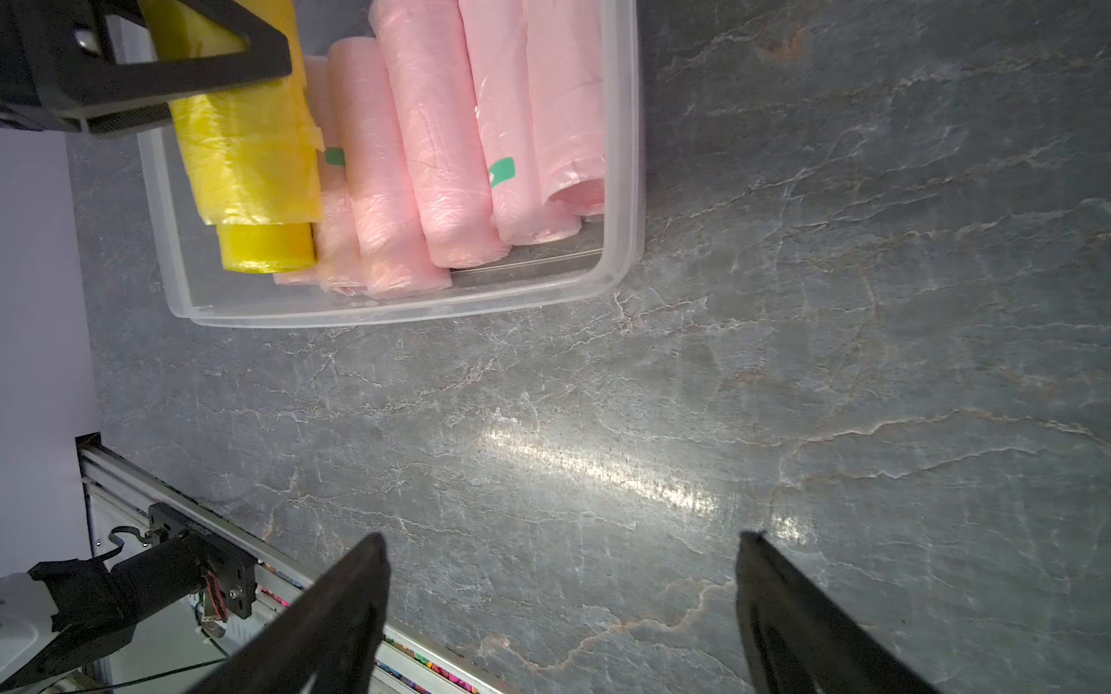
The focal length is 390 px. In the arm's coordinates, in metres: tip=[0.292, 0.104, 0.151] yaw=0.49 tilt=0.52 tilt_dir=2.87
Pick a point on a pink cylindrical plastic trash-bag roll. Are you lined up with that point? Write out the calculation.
Pink cylindrical plastic trash-bag roll: at (418, 27)
Spot straight below the gripper: (654, 405)
Offset right in the picture ~ -0.116 m
Offset up in the picture ~ 0.186 m
Picture right, in the arm's axes = (cos(yaw), sin(yaw)) = (cos(0.49), sin(0.49)) = (0.882, 0.471)
Picture up, in the arm's axes = (-sin(yaw), cos(yaw)) = (-0.471, 0.882)
Move = offset right * picture right + offset up * picture up = -0.116 * (0.882, 0.471) + 0.186 * (-0.471, 0.882) = (-0.190, 0.109) m
Target = tip + move = (0.292, 0.104) + (-0.190, 0.109) = (0.102, 0.213) m
Distance to move = sqrt((-0.190)**2 + 0.109**2) = 0.219 m
Lined up (within 0.02 m)? 0.219 >= 0.02, so no
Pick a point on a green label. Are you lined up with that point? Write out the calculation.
Green label: at (503, 169)
Spot straight below the gripper: (654, 405)
Offset right in the picture ~ -0.072 m
Offset up in the picture ~ 0.118 m
Picture right, in the arm's axes = (cos(yaw), sin(yaw)) = (cos(0.49), sin(0.49)) = (0.882, 0.471)
Picture up, in the arm's axes = (-sin(yaw), cos(yaw)) = (-0.471, 0.882)
Move = offset right * picture right + offset up * picture up = -0.072 * (0.882, 0.471) + 0.118 * (-0.471, 0.882) = (-0.119, 0.070) m
Target = tip + move = (0.292, 0.104) + (-0.119, 0.070) = (0.173, 0.174) m
Distance to move = sqrt((-0.119)**2 + 0.070**2) = 0.138 m
Lined up (within 0.02 m)? 0.138 >= 0.02, so no
